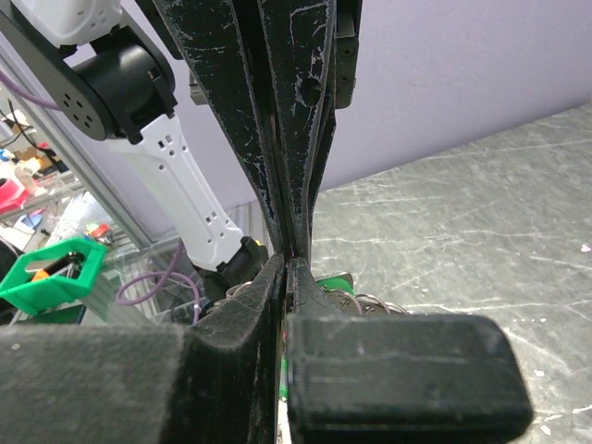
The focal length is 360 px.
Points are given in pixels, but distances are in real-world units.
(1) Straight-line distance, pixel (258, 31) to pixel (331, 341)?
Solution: 104 millimetres
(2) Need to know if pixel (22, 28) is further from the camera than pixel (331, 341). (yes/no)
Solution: yes
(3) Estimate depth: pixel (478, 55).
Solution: 675 millimetres
